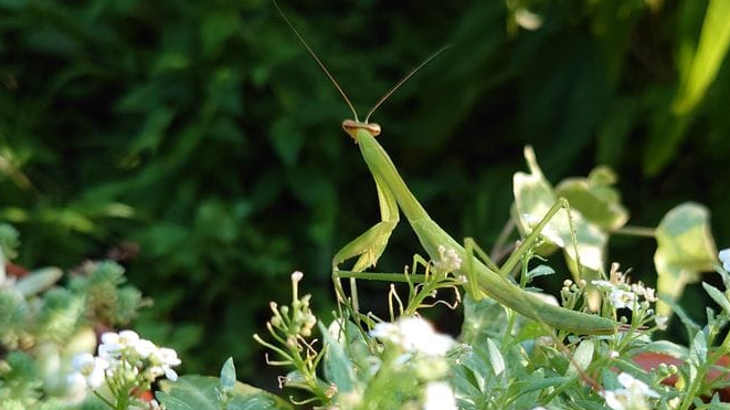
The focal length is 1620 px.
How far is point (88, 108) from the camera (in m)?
0.71
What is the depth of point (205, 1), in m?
0.64
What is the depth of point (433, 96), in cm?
67.2
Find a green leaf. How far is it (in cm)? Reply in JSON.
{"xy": [719, 21], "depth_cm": 53.4}
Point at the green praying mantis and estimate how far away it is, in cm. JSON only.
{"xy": [438, 234], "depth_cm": 37.1}
